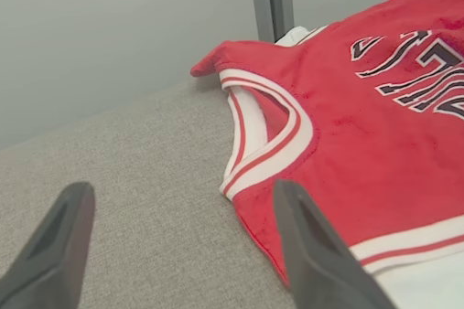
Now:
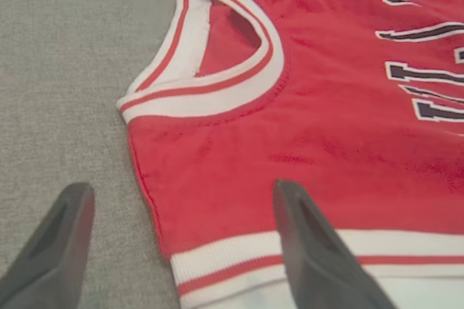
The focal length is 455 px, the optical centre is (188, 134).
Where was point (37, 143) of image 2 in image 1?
[177, 233]
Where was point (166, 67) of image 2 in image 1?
[243, 150]
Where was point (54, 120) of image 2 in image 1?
[183, 214]
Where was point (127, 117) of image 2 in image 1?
[230, 196]
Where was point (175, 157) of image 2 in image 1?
[274, 213]
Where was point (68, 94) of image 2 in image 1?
[185, 194]
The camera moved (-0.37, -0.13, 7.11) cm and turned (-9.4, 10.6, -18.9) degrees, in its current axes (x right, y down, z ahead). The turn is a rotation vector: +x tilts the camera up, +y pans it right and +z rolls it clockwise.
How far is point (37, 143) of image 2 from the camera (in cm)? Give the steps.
In image 1: (177, 233)
Lens distortion: small
Without the rotation = (177, 233) rotated by (9.4, -10.6, 18.9) degrees = (74, 137)
Disparity in x = 74 - 37 = 37 px
Pixels from centre = 74 - 188 = -114 px
Depth = (focal length * move right - pixels from centre * move ahead) / disparity = (455 * (-0.37) - (-114) * 7.11) / 37 = (-168.35 - (-810.54)) / 37 = 642.19 / 37 = 17.4 cm
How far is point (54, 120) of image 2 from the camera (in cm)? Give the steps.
In image 1: (183, 214)
Lens distortion: small
Without the rotation = (183, 214) rotated by (9.4, -10.6, 18.9) degrees = (86, 121)
Disparity in x = 86 - 54 = 32 px
Pixels from centre = 86 - 188 = -102 px
Depth = (focal length * move right - pixels from centre * move ahead) / disparity = (455 * (-0.37) - (-102) * 7.11) / 32 = (-168.35 - (-725.22)) / 32 = 556.87 / 32 = 17.4 cm
